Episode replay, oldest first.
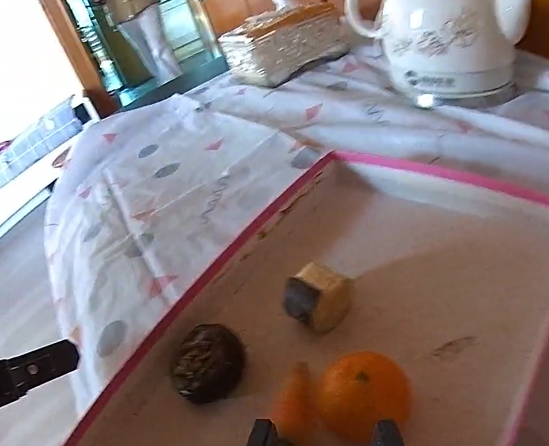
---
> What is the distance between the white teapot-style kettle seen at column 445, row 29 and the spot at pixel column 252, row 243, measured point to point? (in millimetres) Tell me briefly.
About 287 mm, straight-line.
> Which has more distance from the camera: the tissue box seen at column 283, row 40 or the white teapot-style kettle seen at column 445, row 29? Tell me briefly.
I'd go with the tissue box.
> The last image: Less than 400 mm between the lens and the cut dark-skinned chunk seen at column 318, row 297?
yes
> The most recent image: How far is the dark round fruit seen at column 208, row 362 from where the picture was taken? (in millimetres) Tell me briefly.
Depth: 192 mm.
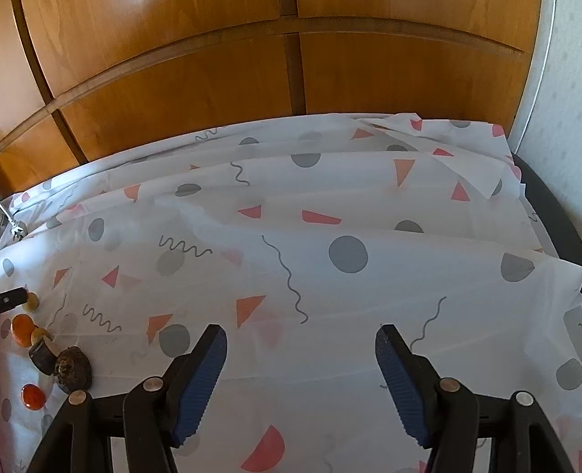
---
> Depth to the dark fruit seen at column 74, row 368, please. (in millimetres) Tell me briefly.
That's 170 mm.
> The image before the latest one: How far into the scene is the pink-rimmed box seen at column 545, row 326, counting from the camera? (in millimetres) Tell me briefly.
Roughly 143 mm from the viewpoint.
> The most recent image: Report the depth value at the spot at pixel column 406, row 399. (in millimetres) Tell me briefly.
I'd say 71 mm.
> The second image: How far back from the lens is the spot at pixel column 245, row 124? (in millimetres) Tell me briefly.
That's 366 mm.
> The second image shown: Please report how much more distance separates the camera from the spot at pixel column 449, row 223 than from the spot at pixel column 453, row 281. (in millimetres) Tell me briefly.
The gap is 67 mm.
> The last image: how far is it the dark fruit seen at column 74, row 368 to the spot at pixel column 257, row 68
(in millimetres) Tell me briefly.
I get 391 mm.
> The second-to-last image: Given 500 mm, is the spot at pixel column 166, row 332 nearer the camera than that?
yes
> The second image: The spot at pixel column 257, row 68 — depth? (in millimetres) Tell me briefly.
The camera is 313 mm from the spot at pixel column 257, row 68.
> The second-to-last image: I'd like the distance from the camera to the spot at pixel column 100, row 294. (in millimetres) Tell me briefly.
Around 317 mm.
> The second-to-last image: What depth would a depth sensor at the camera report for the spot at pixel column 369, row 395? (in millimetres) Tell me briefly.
Somewhere near 141 mm.
